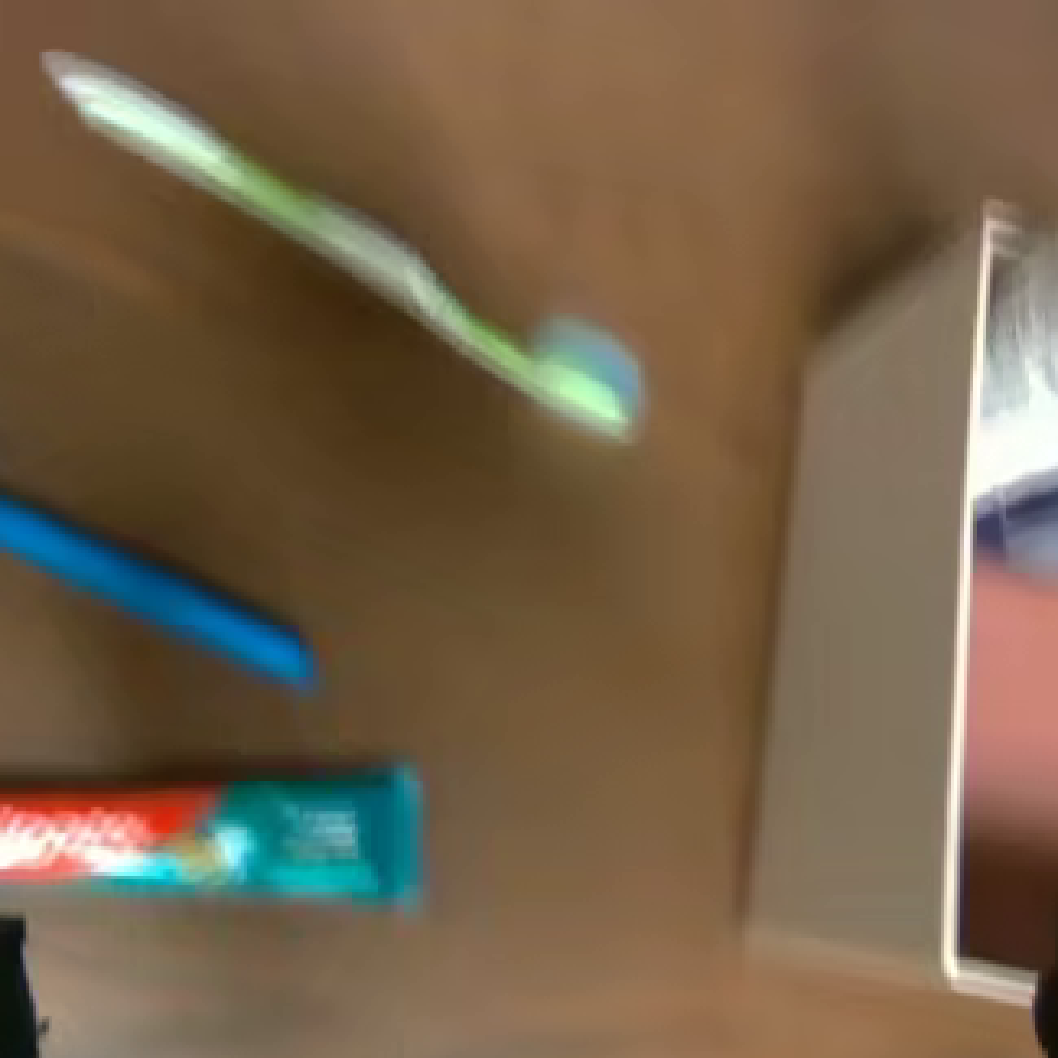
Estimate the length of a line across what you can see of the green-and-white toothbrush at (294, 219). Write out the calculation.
Actual span ~ 18.8 cm
Edges: (68, 99), (640, 403)
Span in the image = sqrt((640 - 68)**2 + (403 - 99)**2) = 648 px
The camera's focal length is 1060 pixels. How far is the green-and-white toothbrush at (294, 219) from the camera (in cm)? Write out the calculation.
Depth = focal length * actual span / span in the image = 1060 * 18.8 / 648 = 30.8 cm
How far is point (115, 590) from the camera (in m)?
0.27
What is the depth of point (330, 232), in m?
0.32
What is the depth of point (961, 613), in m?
0.24
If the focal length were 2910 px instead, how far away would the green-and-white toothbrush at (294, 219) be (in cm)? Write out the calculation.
Depth = focal length * actual span / span in the image = 2910 * 18.8 / 648 = 84.4 cm
